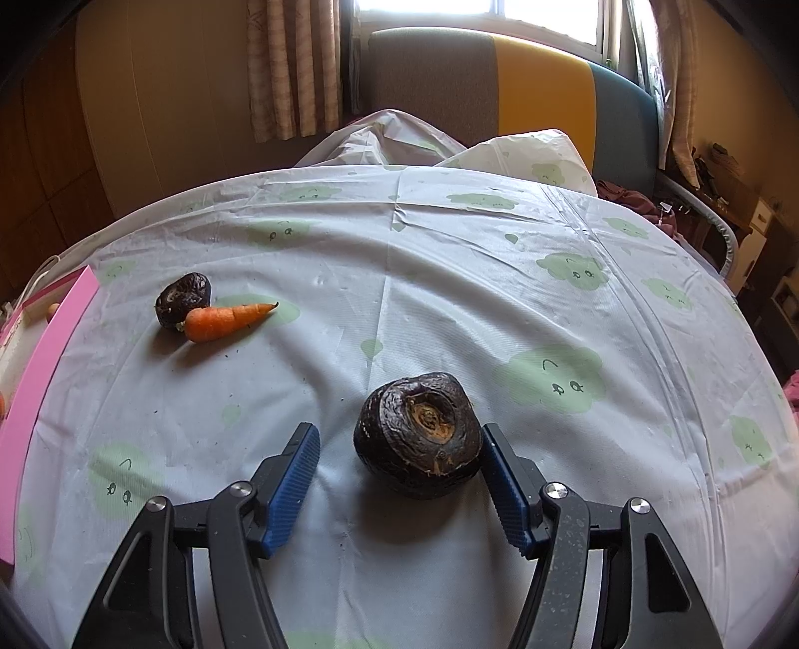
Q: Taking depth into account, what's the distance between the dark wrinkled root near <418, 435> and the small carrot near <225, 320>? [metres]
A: 0.128 m.
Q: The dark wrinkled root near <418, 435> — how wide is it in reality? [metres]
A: 0.043 m.
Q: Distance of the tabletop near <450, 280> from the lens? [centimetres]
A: 18.7 cm.
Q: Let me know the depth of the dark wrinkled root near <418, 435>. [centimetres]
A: 9.7 cm.
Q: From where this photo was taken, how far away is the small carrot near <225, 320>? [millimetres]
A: 155 mm.
